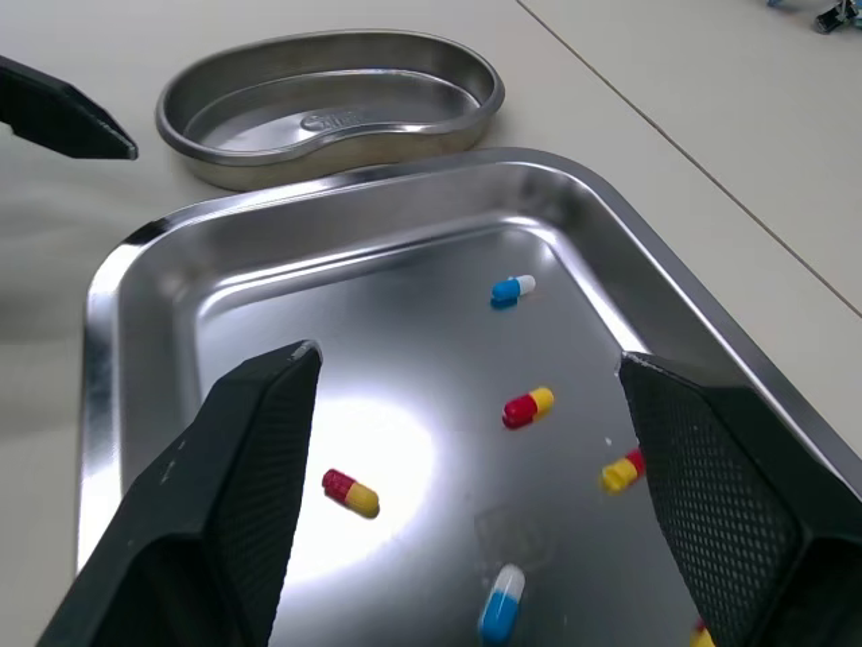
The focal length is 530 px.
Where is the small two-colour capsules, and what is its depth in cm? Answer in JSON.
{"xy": [529, 405], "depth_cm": 18.7}
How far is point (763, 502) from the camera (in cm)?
6.1
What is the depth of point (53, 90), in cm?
19.3
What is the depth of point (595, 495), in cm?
17.2
